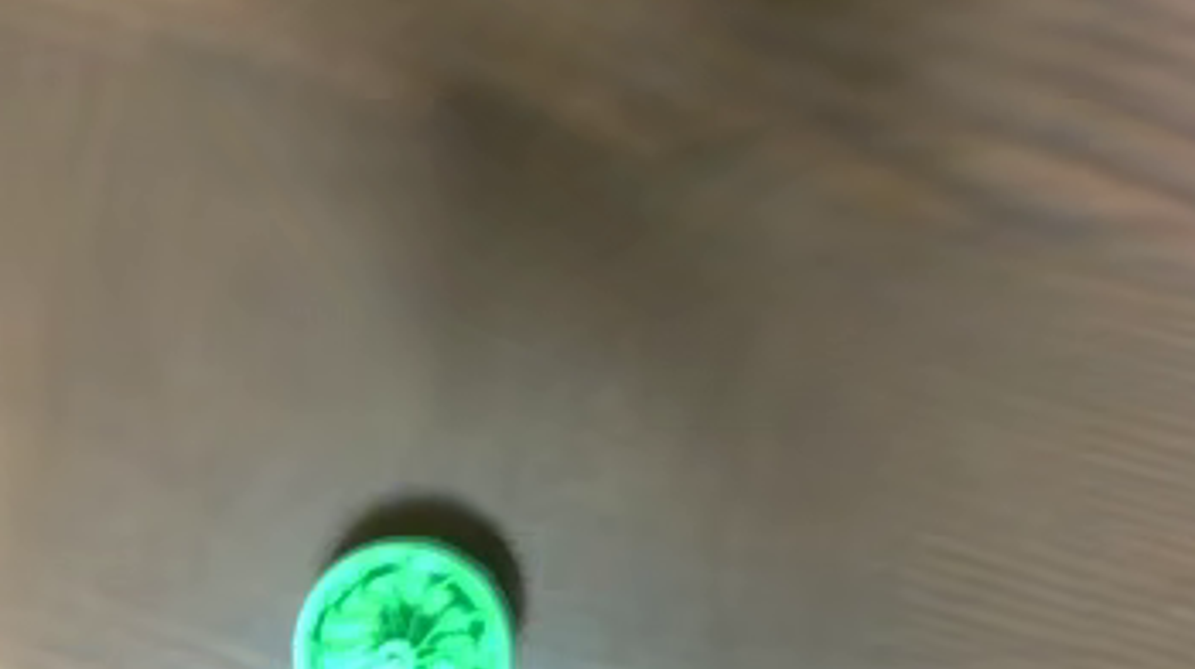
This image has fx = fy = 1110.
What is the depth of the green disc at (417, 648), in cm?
26.3
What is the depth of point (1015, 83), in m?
0.270
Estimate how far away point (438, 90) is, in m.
0.283
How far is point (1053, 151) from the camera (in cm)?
26.9
